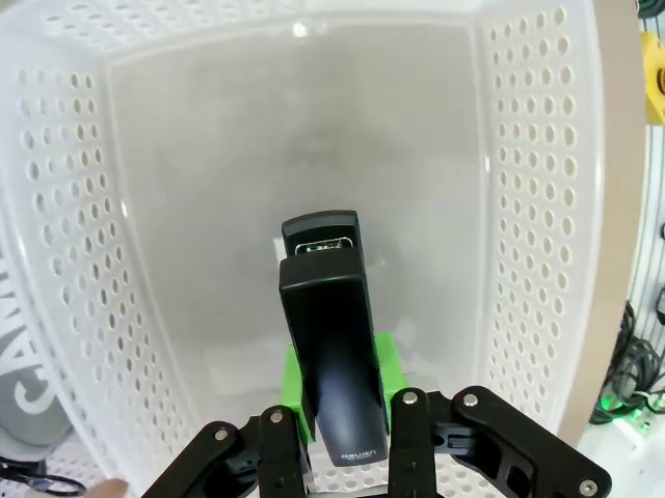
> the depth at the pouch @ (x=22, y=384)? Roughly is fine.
around 6 in
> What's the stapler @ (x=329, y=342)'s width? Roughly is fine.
around 1 in
